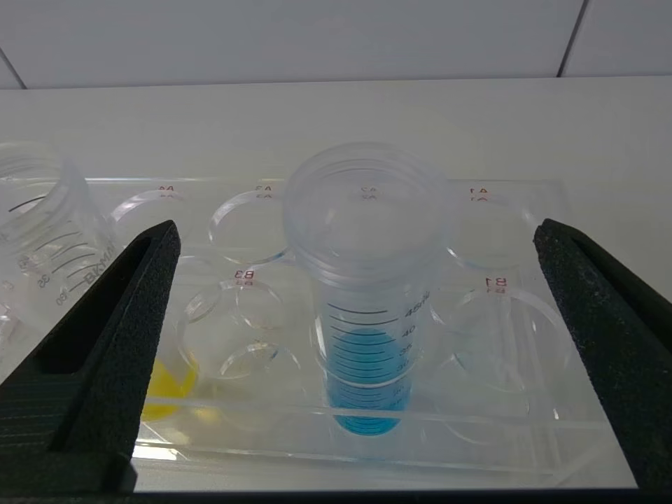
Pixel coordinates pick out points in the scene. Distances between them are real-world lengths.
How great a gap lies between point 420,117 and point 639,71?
162mm

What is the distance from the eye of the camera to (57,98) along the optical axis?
1.102 feet

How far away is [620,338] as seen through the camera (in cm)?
8.5

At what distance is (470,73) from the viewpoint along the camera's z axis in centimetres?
32.5

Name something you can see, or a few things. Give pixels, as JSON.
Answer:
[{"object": "clear rack", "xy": [512, 420]}]

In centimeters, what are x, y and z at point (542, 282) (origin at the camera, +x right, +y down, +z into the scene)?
(10.0, 1.5, 22.1)

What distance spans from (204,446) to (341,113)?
0.729ft

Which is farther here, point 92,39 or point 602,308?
point 92,39

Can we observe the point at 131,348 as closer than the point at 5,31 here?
Yes

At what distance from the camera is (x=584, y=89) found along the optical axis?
31.4cm

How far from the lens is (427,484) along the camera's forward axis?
17.0 cm

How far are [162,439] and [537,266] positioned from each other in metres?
0.190

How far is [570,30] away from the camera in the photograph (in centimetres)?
29.7

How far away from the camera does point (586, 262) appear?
0.098 m

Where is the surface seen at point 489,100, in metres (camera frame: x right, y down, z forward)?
(0.105, -0.104, 0.311)

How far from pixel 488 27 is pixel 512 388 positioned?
234mm

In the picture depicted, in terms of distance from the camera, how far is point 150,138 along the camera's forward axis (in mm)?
301
